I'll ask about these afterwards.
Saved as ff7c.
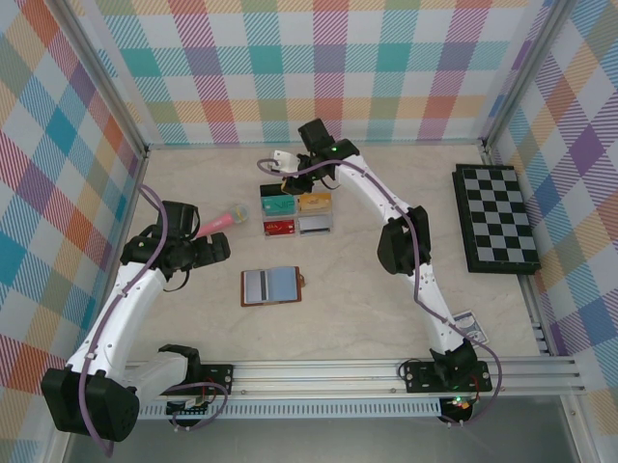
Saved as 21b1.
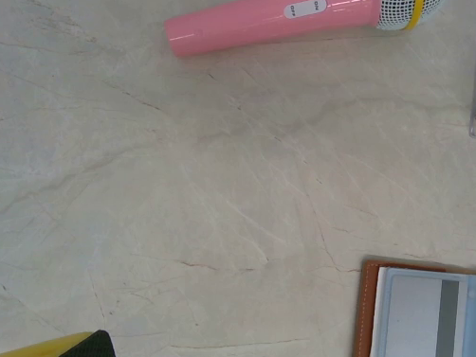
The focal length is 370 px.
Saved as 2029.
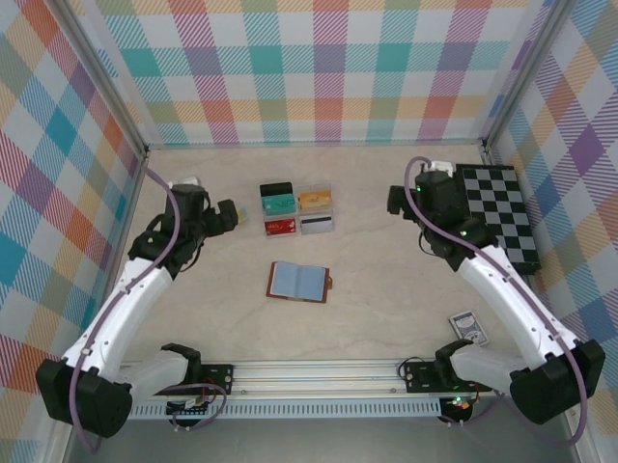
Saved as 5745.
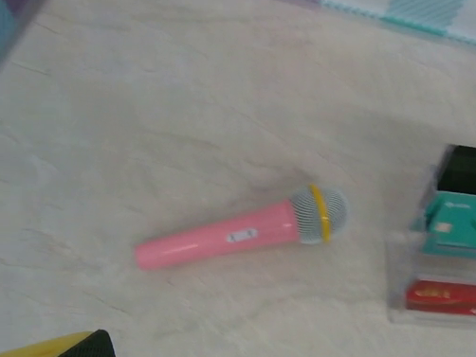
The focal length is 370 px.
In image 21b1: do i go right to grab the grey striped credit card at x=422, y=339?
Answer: yes
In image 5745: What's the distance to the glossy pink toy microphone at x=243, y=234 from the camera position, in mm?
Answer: In camera coordinates, the glossy pink toy microphone at x=243, y=234 has a depth of 302 millimeters.
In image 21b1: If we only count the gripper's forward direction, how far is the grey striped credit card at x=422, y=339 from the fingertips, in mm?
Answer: Measured along the approach axis, the fingertips are short of the grey striped credit card at x=422, y=339 by 116 millimeters.
